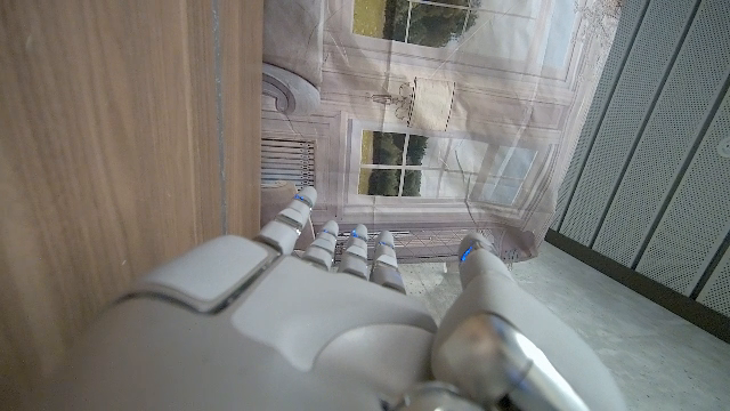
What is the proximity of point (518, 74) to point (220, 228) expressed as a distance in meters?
0.716

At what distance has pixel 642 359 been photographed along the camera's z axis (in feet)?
2.451

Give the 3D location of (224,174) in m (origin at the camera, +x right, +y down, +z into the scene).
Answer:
(-0.217, -0.055, 0.377)

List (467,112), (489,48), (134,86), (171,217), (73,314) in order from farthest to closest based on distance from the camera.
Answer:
(467,112)
(489,48)
(171,217)
(134,86)
(73,314)

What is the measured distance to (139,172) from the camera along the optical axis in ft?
0.645

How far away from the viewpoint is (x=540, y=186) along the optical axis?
2.519 feet

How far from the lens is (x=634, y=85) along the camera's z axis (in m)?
1.201

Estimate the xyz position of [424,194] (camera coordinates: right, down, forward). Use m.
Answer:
(0.167, -0.055, 0.768)

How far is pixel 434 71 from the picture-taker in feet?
2.039

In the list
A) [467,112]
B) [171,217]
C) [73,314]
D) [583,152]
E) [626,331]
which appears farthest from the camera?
[583,152]

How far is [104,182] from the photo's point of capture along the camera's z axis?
165 millimetres

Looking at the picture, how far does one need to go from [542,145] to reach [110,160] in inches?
33.80

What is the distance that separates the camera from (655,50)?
44.77 inches

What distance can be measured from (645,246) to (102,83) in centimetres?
169.9

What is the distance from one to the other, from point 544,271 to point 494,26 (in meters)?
1.032

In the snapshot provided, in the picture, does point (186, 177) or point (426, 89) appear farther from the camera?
point (426, 89)

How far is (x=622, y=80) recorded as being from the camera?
125.3 centimetres

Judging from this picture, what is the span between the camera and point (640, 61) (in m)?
1.188

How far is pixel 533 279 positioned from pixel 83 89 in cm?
132.5

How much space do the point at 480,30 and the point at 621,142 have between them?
46.47 inches

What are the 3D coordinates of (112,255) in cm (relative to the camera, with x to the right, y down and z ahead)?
(-17.9, 2.6, 17.6)

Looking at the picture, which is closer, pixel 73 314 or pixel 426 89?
pixel 73 314

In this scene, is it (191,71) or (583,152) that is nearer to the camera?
(191,71)
